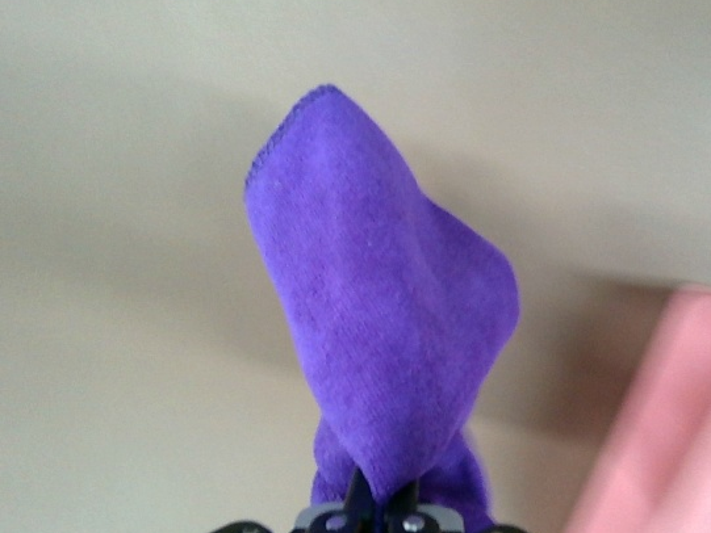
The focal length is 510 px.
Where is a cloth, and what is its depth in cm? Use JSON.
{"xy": [398, 298], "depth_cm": 16.7}
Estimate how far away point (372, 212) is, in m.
0.165
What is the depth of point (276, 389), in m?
0.358
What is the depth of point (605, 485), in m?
0.370
